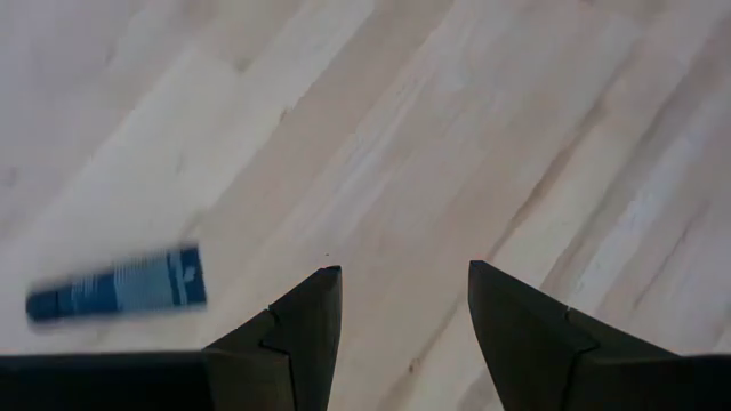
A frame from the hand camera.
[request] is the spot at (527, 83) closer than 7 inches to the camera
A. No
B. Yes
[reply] A
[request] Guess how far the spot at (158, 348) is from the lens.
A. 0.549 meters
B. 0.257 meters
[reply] B
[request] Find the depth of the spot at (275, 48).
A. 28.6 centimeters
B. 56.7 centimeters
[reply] A
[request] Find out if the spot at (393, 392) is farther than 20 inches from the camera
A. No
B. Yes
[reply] A
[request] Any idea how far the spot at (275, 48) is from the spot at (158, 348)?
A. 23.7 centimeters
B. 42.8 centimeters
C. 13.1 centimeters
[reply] A
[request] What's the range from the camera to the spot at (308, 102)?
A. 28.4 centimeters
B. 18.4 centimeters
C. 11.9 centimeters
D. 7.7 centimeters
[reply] A
